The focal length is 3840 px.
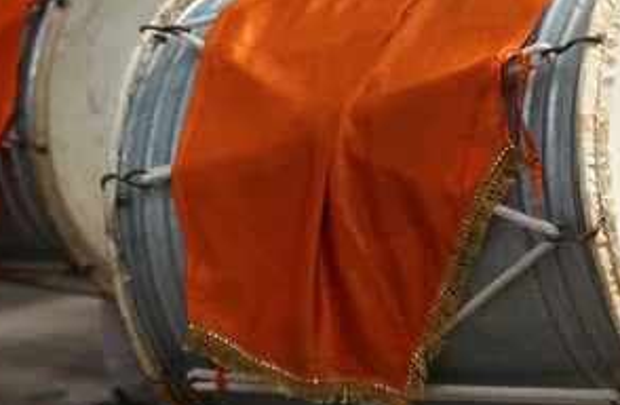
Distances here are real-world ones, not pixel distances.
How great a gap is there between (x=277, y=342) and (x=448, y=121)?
52cm

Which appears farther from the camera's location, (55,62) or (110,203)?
(55,62)

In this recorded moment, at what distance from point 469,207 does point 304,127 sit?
0.37 metres

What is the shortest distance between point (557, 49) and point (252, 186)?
0.62 m

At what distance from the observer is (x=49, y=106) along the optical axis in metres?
7.42

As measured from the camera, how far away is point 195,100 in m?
5.39

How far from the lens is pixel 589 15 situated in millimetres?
4631

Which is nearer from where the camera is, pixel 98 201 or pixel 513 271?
pixel 513 271

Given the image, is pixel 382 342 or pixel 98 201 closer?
pixel 382 342

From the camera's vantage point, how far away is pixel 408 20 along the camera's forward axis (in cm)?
499

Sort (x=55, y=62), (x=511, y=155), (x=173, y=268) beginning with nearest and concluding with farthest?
(x=511, y=155)
(x=173, y=268)
(x=55, y=62)

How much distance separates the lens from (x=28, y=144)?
7.40 metres

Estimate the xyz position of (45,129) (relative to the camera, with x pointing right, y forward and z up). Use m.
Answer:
(-0.51, 7.39, 0.14)

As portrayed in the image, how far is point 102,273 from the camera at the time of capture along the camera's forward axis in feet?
24.5

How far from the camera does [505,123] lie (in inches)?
183

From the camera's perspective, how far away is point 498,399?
16.1 feet

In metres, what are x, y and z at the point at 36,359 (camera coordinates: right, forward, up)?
(-0.70, 9.80, -0.40)

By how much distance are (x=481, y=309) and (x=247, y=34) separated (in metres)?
0.73

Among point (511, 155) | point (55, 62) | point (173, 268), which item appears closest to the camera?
point (511, 155)

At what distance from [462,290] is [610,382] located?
0.74ft

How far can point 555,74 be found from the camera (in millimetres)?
4628

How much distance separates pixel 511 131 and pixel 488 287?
22cm

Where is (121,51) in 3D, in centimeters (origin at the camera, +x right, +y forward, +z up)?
(-38, 777, 30)
